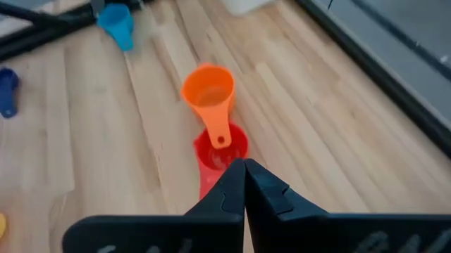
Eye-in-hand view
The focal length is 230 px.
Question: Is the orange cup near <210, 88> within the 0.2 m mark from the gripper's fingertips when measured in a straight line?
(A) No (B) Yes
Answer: (A) No

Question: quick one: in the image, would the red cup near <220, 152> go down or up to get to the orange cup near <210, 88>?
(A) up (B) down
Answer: (A) up

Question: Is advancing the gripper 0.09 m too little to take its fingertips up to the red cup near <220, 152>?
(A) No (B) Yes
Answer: (B) Yes

